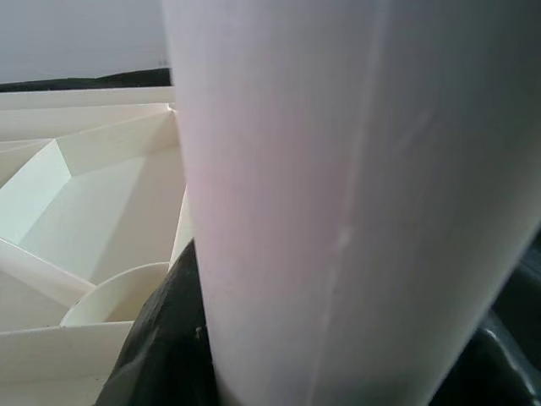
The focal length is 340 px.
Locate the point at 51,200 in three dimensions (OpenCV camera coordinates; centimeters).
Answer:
(-16.4, 0.1, 25.5)

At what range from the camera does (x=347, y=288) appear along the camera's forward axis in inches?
2.08

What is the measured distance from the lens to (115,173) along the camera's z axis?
11.17 inches

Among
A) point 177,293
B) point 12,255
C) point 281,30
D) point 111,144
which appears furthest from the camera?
point 111,144

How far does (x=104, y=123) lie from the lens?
327 mm

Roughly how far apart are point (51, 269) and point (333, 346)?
0.176 metres

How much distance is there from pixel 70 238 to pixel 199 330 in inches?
7.42

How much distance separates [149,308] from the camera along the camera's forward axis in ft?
0.205

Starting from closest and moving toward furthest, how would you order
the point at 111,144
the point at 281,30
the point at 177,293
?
the point at 281,30
the point at 177,293
the point at 111,144

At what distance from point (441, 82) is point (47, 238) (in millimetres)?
240

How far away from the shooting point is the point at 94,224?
0.741 ft

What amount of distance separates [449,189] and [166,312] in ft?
0.164

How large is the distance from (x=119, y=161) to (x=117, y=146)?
0.016 meters

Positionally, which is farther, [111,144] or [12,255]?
[111,144]

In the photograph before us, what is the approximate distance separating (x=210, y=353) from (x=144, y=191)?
0.707 ft

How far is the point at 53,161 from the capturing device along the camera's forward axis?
28.2cm

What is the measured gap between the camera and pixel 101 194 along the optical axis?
258mm

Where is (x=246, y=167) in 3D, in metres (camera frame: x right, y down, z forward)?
(-0.003, -0.004, 0.049)

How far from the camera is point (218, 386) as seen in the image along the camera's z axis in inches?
2.54

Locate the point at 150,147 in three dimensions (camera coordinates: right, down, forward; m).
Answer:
(-0.109, -0.047, 0.310)

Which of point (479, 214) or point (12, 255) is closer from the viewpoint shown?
point (479, 214)

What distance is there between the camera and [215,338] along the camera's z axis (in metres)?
0.061

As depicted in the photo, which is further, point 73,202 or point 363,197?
point 73,202
